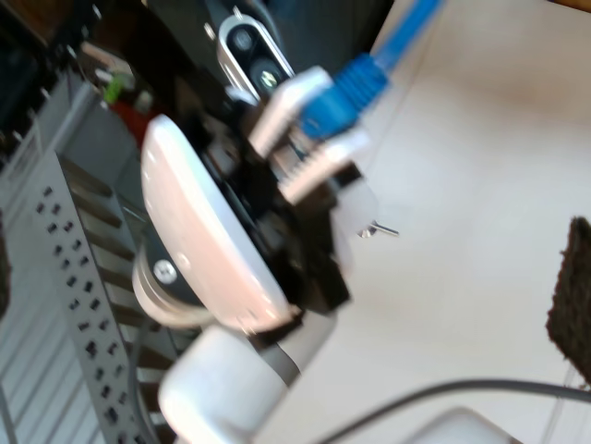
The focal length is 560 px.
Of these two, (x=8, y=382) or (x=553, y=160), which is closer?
(x=553, y=160)

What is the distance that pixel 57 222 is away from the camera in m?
4.179

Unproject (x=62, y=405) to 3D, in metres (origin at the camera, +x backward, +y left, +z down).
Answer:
(-3.499, 1.481, 1.144)

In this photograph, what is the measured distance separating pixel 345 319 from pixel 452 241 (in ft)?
1.321

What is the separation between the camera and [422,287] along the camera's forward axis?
5.568ft

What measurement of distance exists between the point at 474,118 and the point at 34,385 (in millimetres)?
3150

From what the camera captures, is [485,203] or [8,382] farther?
[8,382]

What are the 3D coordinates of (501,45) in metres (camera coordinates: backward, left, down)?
(-1.818, -0.640, -0.558)

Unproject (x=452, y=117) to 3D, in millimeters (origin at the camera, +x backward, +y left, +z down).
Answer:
(-1791, -478, -324)

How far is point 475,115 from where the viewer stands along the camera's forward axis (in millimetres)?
1775

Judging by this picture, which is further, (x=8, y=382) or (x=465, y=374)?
(x=8, y=382)

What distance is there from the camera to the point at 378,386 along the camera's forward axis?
5.465ft

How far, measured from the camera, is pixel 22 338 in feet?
11.972

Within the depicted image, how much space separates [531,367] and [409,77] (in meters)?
0.969

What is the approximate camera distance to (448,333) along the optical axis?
164.7 centimetres

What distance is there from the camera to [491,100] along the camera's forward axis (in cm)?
177.4

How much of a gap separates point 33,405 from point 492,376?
3010mm

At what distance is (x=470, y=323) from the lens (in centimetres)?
163.6

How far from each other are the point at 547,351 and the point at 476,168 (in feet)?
1.840

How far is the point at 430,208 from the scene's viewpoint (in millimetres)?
1738

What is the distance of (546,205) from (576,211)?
8.2cm
